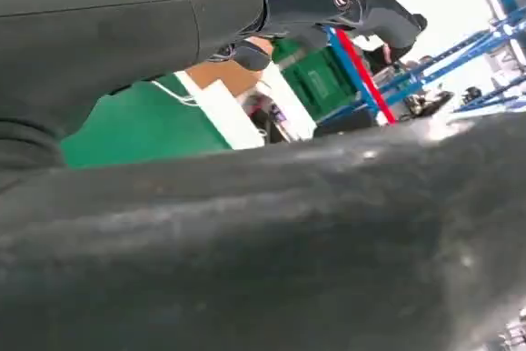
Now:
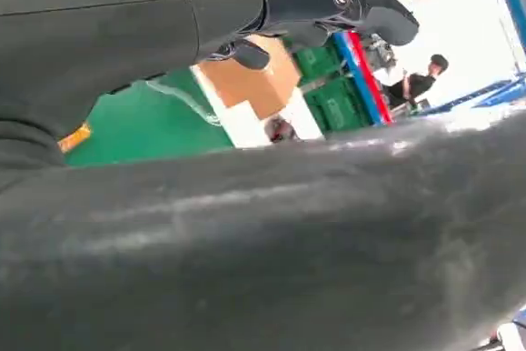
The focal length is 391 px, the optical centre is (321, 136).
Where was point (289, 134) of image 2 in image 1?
[270, 107]
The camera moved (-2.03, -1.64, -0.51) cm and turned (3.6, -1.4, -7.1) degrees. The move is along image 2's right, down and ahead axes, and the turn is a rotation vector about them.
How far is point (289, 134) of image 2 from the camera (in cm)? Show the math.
Same point in image 1: (270, 107)
Lens distortion: small
Corrected for the turn = (270, 107) rotated by (-3.6, 1.4, 7.1) degrees = (282, 126)
Disparity in y = 126 - 134 = -8 px, too small to triangulate
Depth ≈ 99.8 cm
